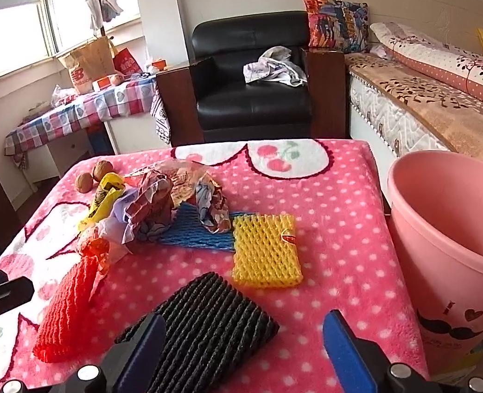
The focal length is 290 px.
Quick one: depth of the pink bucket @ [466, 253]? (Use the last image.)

17 centimetres.

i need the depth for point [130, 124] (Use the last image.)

152 centimetres.

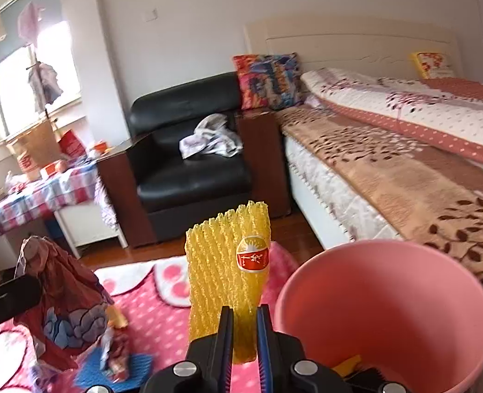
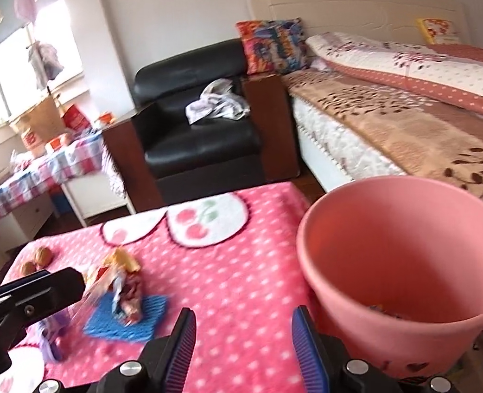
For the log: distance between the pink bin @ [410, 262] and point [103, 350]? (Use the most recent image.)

40 centimetres.

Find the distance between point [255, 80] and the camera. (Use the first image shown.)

146 centimetres.

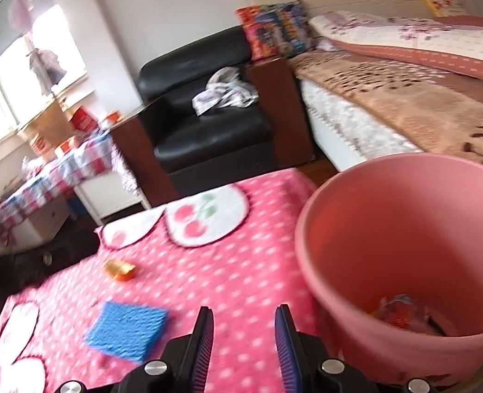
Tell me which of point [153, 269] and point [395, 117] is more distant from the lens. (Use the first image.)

Point [395, 117].

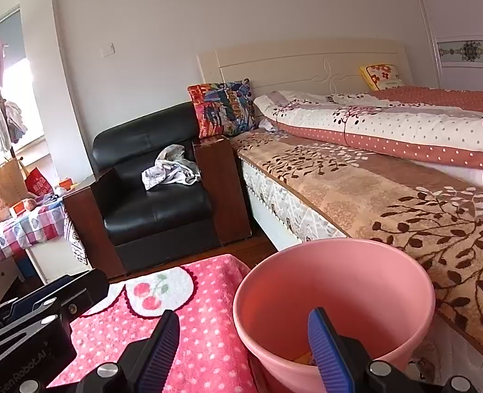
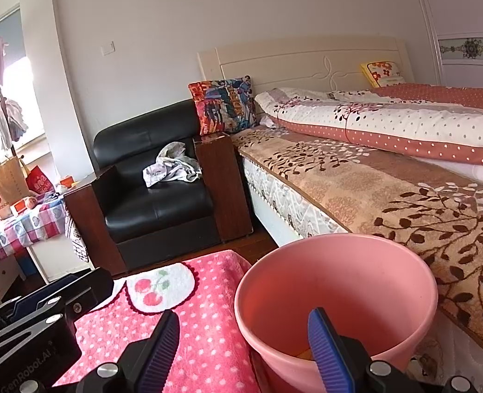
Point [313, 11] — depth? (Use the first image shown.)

143 centimetres.

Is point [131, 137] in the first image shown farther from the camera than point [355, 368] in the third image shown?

Yes.

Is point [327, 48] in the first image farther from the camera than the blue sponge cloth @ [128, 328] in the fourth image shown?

Yes.

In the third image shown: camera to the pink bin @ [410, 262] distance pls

34 centimetres.

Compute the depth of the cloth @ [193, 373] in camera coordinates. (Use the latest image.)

25 centimetres.

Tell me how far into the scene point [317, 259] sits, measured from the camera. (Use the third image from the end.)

22 centimetres.

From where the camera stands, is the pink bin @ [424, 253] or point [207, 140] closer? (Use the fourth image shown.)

The pink bin @ [424, 253].

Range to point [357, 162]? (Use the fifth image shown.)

74 centimetres.

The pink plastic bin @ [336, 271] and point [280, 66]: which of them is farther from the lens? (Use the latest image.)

Point [280, 66].

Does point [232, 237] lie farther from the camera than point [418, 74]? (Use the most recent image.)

No.

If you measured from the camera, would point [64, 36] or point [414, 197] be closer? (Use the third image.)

Point [414, 197].

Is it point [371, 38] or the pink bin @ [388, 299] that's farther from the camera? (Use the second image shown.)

Point [371, 38].

